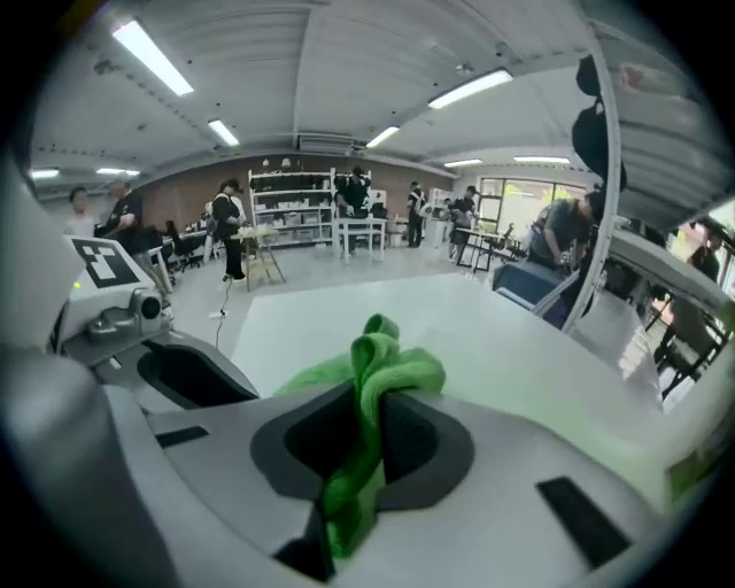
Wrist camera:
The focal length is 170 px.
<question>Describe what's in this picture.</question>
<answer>A gripper holds a bunched green cloth over a white table, with several people standing at work tables and white shelves in a bright workshop behind.</answer>
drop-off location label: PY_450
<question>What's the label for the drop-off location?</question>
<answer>The drop-off location label is PY_450.</answer>
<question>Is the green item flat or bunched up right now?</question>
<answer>It's bunched up, with a loop sticking up at the top.</answer>
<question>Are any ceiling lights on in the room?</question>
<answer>Yes, several long ceiling lights are on.</answer>
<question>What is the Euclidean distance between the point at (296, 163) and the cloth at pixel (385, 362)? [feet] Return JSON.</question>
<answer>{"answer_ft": 16.0}</answer>
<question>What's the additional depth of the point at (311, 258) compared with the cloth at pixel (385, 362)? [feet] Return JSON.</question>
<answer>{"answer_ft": 10.3}</answer>
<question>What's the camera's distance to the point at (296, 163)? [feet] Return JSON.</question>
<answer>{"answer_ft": 11.0}</answer>
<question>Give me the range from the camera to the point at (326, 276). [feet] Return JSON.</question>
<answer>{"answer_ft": 8.2}</answer>
